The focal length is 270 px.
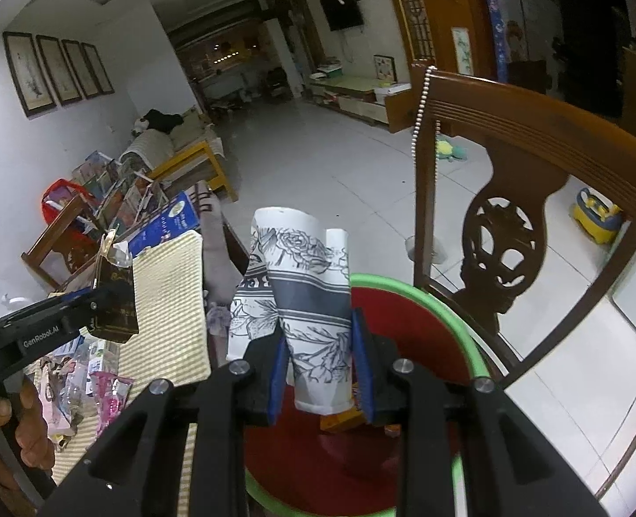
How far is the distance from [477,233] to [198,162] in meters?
2.11

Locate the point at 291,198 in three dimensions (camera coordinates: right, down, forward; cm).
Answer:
(-19.2, -43.5, 192.9)

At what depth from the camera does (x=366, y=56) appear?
2.34 metres

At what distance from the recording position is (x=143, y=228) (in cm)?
64.4

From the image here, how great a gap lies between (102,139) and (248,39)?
4.16 meters

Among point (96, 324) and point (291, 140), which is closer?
point (96, 324)

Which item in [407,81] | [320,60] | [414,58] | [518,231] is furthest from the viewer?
[320,60]

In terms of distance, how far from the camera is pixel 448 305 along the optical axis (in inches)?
21.40

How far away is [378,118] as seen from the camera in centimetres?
228.2

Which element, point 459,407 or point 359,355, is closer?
point 459,407

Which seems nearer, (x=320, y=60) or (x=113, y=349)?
(x=113, y=349)

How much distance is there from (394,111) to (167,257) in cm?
230.1

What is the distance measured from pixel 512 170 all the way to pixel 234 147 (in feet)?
11.36

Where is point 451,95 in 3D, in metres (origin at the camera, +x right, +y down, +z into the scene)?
(0.195, -0.237, 0.307)

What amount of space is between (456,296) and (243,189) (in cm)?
211.8

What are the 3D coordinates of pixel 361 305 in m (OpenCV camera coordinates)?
(0.047, 0.052, 0.295)

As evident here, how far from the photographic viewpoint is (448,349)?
0.750 feet

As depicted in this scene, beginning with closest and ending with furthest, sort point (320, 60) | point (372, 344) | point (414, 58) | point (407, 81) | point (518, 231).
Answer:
1. point (372, 344)
2. point (518, 231)
3. point (414, 58)
4. point (407, 81)
5. point (320, 60)

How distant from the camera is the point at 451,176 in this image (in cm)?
158.5

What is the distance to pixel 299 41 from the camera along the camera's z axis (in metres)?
3.33

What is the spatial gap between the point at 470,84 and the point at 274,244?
0.36m

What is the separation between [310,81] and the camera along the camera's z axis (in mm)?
3196

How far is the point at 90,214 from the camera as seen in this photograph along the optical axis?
2.928 feet
